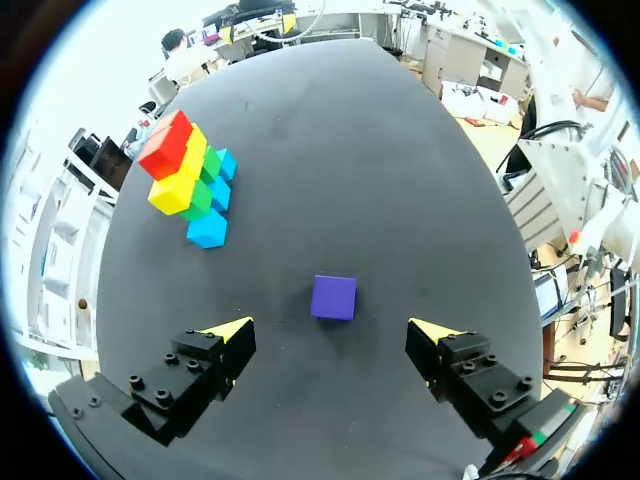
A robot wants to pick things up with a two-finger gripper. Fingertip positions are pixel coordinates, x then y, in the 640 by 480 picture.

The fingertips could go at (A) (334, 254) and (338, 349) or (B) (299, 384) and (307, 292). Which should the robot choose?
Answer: A

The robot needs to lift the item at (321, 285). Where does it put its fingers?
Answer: [[304, 297], [368, 303]]

